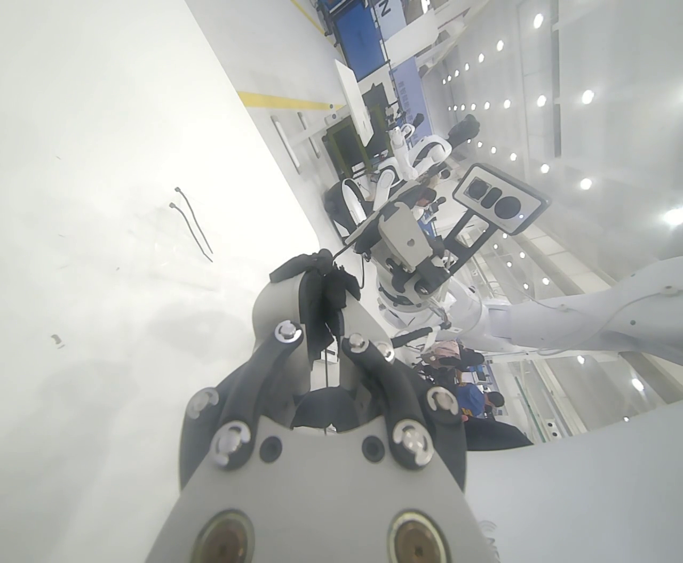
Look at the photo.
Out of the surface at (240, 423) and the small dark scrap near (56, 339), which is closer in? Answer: the surface at (240, 423)
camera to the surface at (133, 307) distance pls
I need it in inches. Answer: 9.5 inches
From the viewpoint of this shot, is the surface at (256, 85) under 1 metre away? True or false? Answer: false
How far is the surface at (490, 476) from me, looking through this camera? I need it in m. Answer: 0.226 metres
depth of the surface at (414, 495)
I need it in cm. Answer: 5.2 centimetres
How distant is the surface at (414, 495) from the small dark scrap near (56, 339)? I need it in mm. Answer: 272 millimetres
